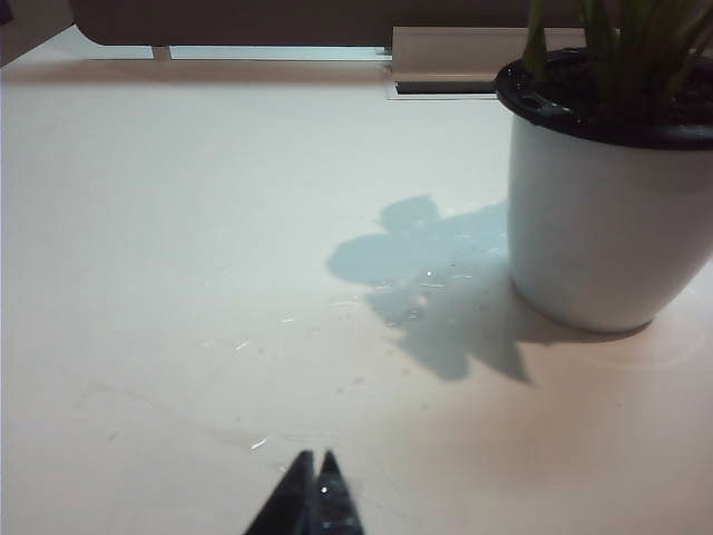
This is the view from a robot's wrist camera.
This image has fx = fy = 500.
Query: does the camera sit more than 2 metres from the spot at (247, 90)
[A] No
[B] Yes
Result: A
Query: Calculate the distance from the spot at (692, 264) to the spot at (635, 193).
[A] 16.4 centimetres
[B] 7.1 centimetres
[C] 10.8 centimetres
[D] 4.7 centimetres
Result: B
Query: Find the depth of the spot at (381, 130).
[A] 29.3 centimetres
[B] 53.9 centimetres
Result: B
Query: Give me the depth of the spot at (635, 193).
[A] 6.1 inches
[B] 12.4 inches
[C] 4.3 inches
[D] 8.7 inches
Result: D
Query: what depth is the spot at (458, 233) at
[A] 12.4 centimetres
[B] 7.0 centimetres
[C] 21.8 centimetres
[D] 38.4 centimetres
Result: D
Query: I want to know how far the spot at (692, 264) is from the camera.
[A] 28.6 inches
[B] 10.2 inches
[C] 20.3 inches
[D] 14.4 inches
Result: B
